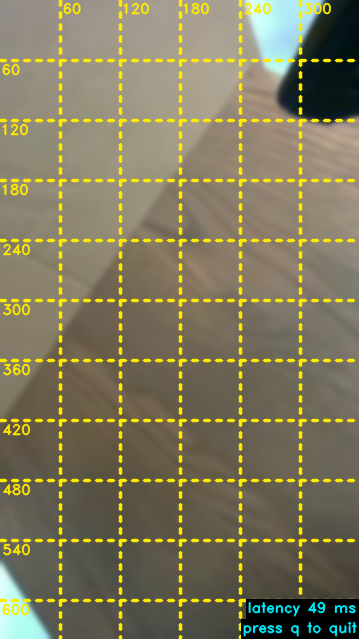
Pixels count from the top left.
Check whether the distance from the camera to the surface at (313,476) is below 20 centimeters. no
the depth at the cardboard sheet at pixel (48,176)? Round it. ~53 centimeters
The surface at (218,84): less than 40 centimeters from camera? no
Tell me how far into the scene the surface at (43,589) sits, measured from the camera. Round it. ~60 centimeters
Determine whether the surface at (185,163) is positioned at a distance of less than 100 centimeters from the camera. yes
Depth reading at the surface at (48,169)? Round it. ~52 centimeters
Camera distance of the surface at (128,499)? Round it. ~58 centimeters
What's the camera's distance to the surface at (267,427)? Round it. ~53 centimeters
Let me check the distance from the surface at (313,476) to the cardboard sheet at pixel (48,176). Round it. ~46 centimeters
